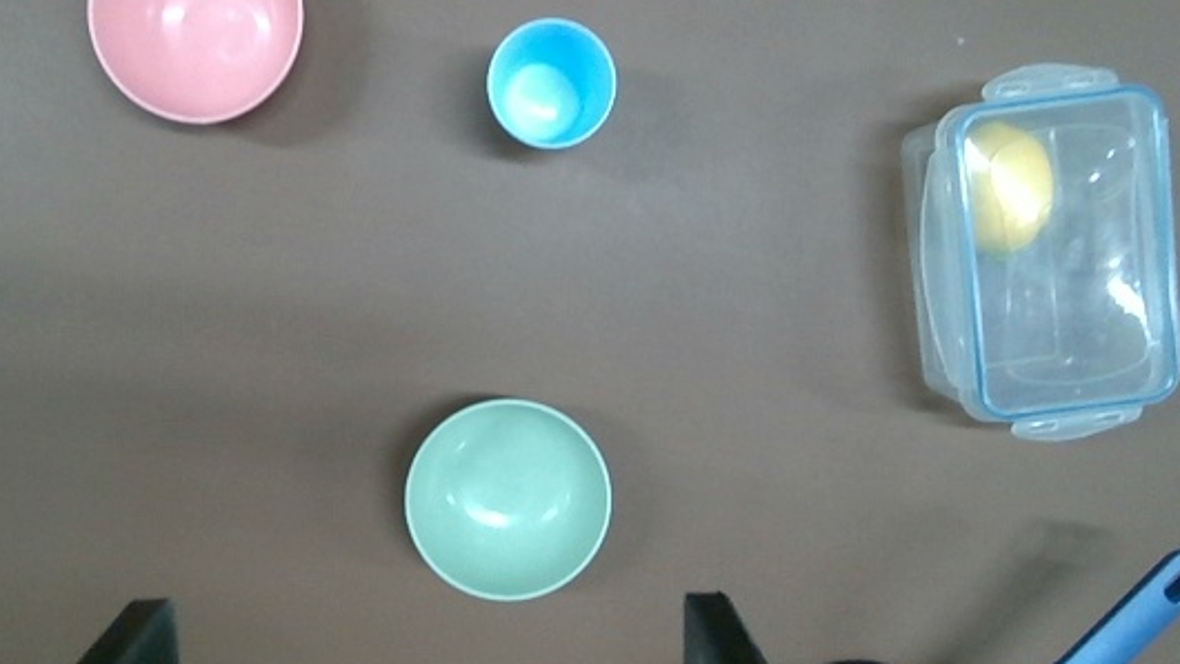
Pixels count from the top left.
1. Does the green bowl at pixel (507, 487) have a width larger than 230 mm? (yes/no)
no
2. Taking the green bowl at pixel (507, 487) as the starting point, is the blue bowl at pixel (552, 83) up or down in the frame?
up
